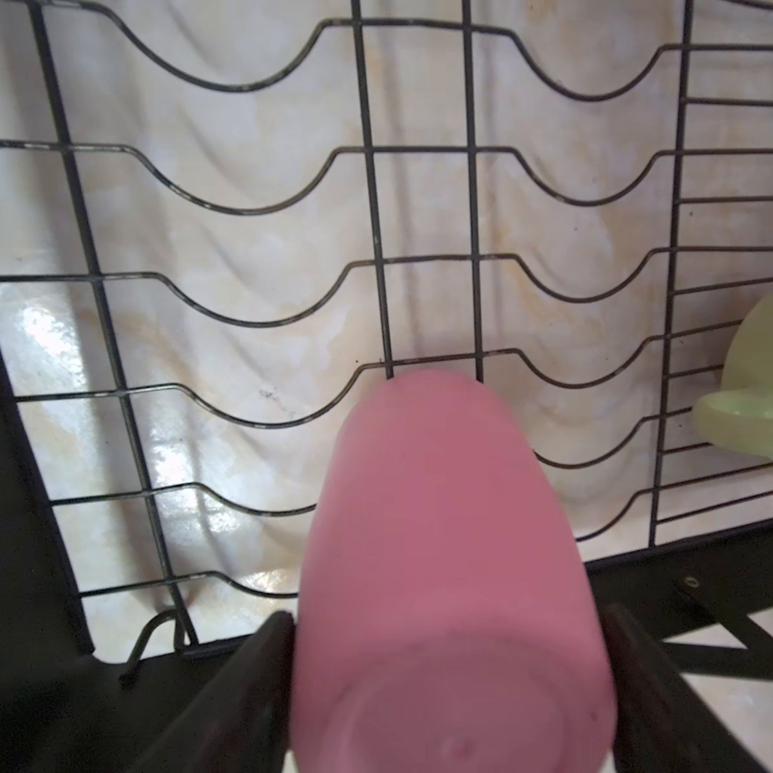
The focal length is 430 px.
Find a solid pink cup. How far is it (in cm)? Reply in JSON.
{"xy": [452, 664], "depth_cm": 6.8}
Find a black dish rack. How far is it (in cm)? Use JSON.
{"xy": [53, 710], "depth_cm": 14.6}
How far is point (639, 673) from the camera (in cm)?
7.4
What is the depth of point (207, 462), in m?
0.181
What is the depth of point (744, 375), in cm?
19.0
